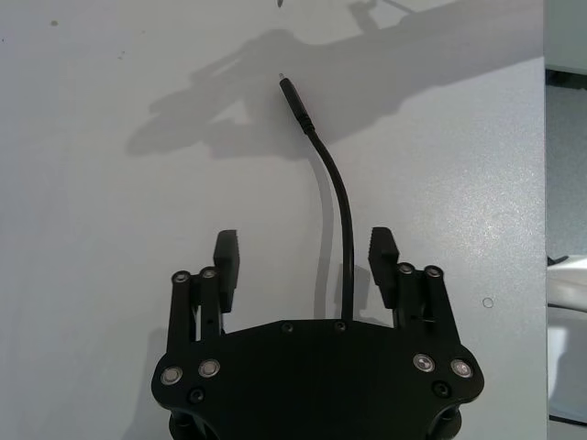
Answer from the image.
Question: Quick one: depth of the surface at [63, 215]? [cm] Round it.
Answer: 22

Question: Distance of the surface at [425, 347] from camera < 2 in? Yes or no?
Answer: no

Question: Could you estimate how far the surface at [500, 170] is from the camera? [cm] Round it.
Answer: 21

